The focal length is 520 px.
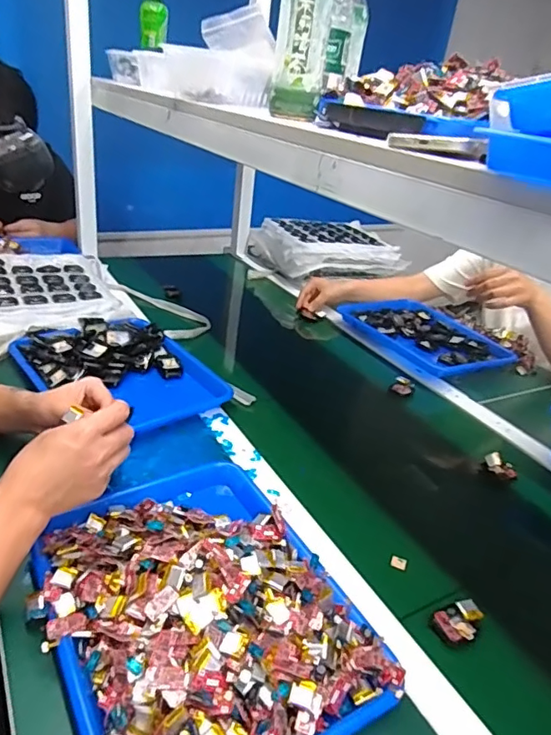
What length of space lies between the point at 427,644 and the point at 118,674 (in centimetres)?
28.2

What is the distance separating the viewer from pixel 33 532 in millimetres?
465

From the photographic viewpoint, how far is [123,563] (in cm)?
48.2

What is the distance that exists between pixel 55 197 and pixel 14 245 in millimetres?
312

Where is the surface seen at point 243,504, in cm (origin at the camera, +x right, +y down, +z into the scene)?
(-3.9, 16.4, 62.5)

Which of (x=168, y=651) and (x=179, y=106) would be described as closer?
(x=168, y=651)

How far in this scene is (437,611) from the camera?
20.45 inches

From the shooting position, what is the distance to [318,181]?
1.690 ft

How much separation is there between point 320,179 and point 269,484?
36.8cm

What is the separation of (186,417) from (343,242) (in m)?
0.760

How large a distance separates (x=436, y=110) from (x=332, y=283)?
606 mm

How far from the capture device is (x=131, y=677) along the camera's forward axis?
16.09 inches

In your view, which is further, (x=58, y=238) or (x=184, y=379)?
(x=58, y=238)

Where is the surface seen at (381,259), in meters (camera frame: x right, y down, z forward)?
(0.277, -0.281, 1.356)

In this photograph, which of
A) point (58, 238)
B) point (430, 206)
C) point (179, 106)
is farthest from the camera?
point (58, 238)

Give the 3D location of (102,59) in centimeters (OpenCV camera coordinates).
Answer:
(-37.6, -66.8, 113.3)

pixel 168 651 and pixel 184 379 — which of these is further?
pixel 184 379

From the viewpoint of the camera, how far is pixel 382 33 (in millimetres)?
1232

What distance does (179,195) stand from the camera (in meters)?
1.857

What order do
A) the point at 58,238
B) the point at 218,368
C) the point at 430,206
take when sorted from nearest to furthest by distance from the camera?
the point at 430,206, the point at 58,238, the point at 218,368

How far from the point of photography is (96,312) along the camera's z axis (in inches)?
36.70

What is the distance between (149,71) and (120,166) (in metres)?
0.727

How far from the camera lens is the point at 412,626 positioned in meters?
0.510
